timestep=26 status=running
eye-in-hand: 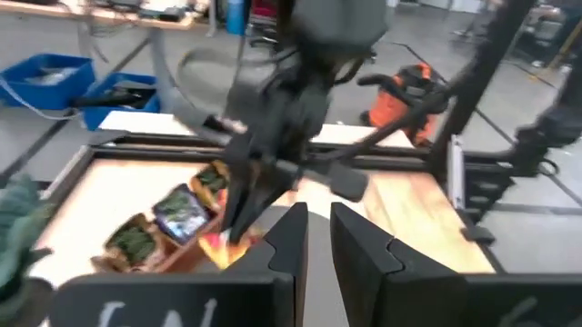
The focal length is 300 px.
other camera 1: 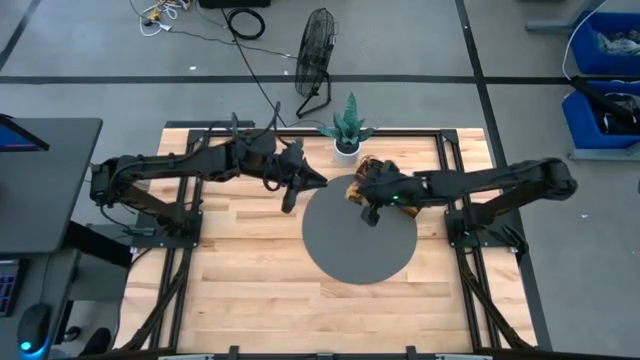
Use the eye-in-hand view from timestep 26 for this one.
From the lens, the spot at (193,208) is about 42.7 cm away.
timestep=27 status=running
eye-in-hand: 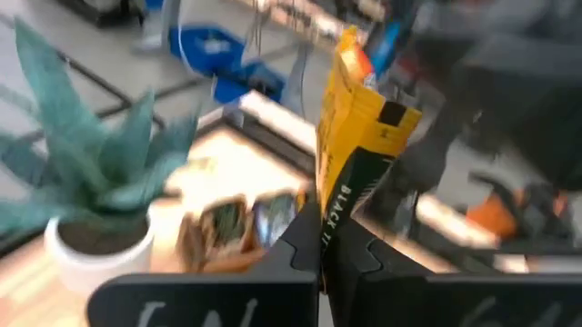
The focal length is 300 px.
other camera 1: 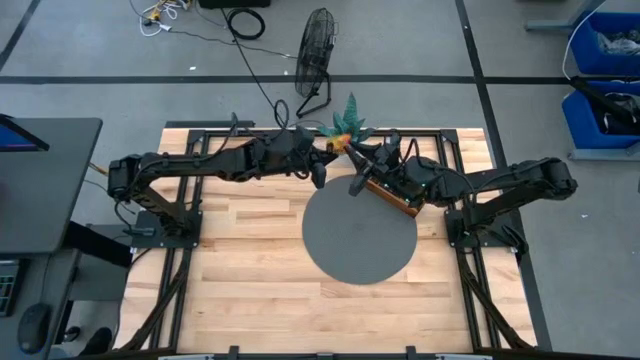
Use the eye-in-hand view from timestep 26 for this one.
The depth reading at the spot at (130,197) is 51.5 cm.
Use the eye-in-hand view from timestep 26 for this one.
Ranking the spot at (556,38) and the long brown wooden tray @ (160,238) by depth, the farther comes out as the spot at (556,38).
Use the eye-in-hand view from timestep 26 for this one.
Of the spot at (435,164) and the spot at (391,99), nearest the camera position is the spot at (435,164).
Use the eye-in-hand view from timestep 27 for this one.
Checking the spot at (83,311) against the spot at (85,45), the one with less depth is the spot at (83,311).
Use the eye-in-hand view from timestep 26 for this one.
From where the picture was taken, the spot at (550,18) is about 397.8 cm away.
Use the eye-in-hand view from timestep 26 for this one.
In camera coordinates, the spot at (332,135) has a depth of 74.3 cm.
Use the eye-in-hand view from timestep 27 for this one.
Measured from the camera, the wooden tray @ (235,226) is 35.4 cm away.
